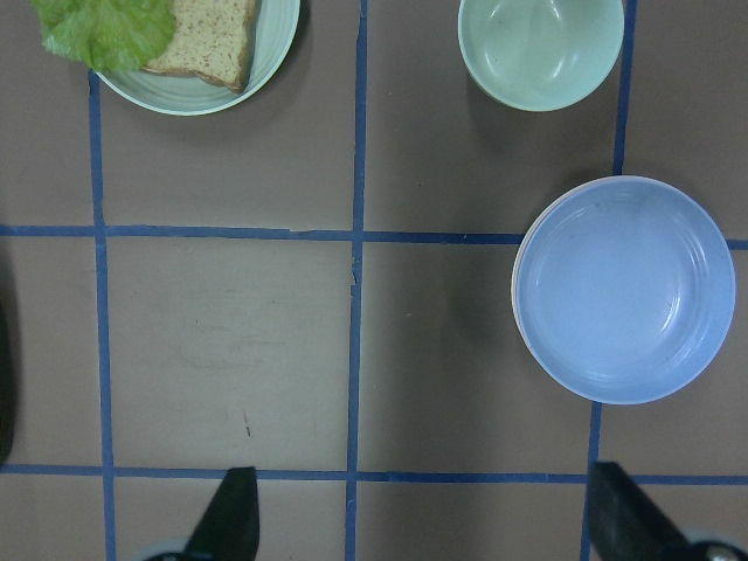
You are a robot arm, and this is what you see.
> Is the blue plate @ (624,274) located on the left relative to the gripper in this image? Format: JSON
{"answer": false}
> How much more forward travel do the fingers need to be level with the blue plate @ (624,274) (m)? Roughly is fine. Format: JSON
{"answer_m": 0.36}
